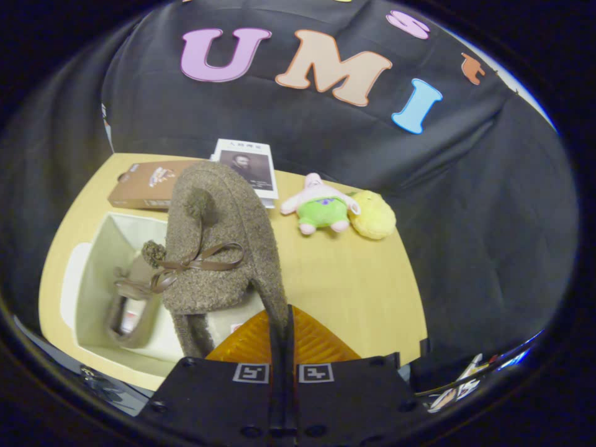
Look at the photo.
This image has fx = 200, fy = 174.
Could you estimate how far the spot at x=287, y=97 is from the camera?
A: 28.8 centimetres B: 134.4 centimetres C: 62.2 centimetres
C
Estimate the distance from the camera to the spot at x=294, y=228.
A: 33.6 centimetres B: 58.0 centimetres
B
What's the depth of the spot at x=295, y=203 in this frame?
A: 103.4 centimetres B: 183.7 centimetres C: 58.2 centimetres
C
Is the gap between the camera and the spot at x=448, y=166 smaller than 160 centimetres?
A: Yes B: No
A
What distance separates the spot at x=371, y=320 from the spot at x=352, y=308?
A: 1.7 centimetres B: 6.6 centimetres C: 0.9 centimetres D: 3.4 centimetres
B
